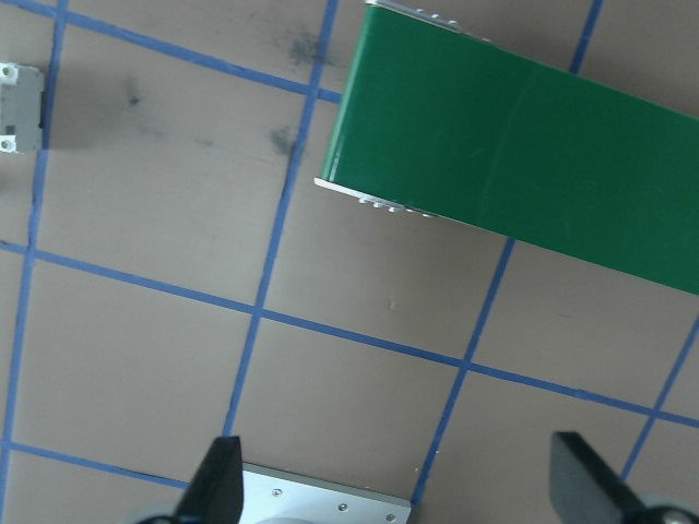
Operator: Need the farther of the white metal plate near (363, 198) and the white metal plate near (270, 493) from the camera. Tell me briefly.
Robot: That would be the white metal plate near (270, 493).
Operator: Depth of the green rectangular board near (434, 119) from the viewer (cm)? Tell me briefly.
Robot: It's about 43.3 cm away.
